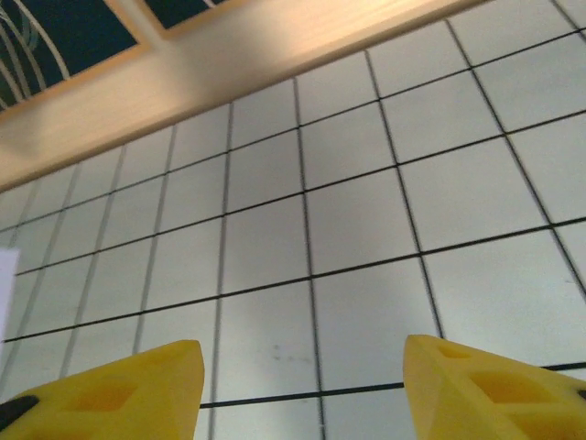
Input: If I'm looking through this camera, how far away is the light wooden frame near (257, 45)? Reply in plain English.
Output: The camera is 48.8 cm from the light wooden frame near (257, 45).
